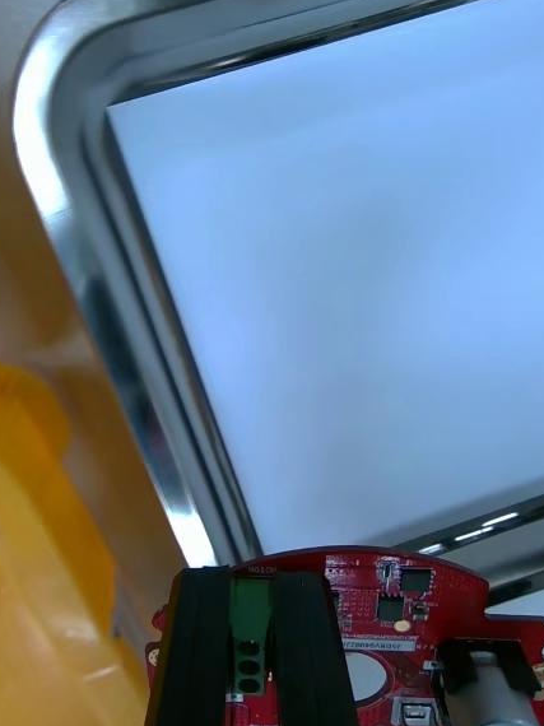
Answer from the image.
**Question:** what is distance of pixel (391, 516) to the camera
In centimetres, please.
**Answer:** about 23.4 cm

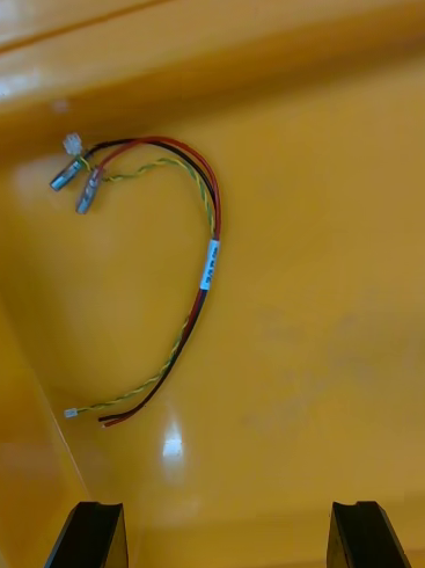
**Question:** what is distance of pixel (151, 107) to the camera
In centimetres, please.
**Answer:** about 18.9 cm

